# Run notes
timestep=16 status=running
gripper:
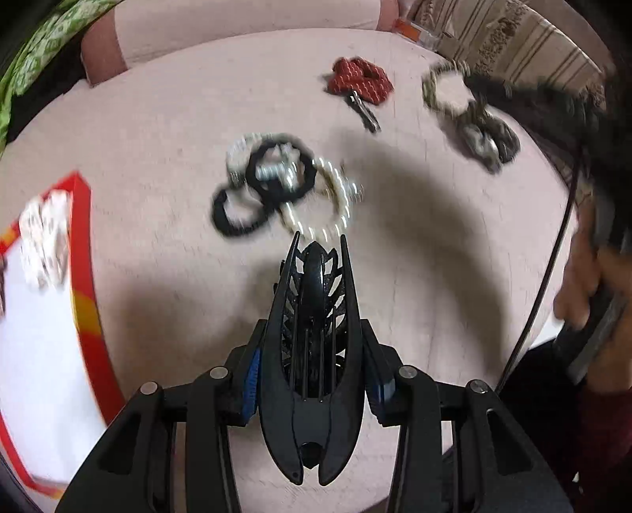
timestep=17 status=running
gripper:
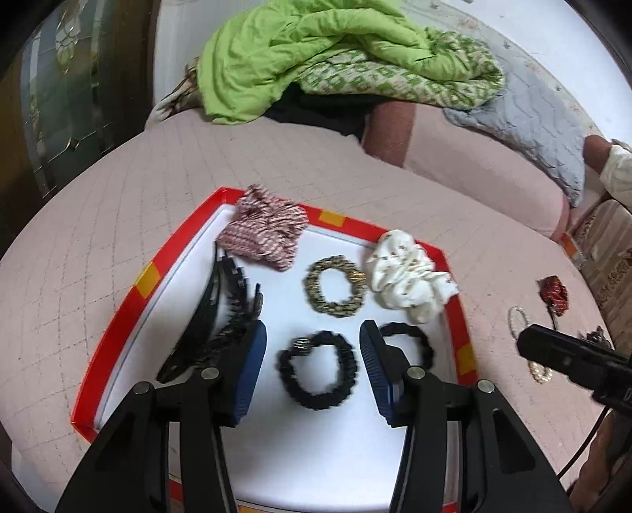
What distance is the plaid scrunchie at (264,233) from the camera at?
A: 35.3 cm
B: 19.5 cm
B
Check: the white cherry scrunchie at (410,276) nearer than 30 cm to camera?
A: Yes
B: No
A
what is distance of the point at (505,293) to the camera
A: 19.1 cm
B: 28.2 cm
B
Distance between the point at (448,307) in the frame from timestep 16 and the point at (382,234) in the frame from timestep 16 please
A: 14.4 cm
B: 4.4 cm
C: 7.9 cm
C
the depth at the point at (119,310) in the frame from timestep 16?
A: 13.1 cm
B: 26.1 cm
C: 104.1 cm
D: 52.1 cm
A
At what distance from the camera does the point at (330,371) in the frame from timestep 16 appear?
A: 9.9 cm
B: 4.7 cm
A
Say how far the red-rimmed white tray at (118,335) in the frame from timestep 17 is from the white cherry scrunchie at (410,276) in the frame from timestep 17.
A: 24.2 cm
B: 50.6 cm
A
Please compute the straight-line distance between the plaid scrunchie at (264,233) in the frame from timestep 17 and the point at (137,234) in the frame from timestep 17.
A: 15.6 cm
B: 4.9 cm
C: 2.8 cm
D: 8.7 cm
A
